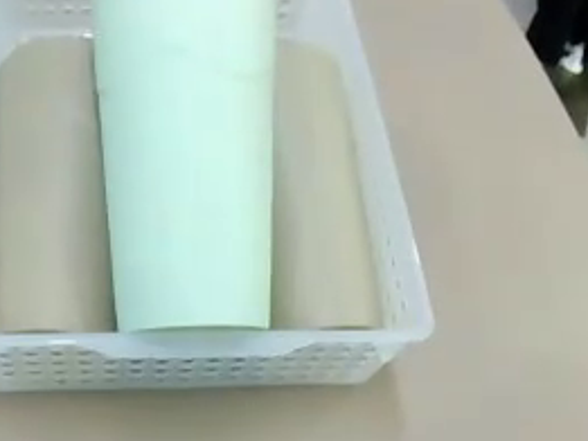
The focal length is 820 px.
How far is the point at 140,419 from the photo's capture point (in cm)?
37.9

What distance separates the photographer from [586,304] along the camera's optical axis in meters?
0.484

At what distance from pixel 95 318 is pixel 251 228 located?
0.256 ft

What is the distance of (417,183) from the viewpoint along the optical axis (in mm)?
522

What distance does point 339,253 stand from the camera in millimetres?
374

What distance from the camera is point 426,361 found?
1.422ft

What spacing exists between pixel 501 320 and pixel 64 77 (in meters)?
0.273

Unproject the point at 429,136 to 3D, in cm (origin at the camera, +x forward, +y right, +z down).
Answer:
(55.4, 9.2, -5.9)

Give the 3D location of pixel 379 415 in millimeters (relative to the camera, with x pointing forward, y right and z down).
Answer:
(406, 44, 97)

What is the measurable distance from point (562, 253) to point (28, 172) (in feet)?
1.082

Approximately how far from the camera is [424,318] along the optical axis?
1.165 feet

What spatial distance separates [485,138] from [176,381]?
0.976 feet

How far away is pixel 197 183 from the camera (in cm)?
32.2

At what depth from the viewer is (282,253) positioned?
0.370 metres

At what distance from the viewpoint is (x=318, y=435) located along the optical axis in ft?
1.284

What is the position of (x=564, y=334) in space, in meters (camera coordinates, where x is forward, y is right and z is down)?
(0.465, 0.161, 0.063)

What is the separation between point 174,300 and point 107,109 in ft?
0.295

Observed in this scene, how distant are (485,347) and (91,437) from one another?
0.723 ft
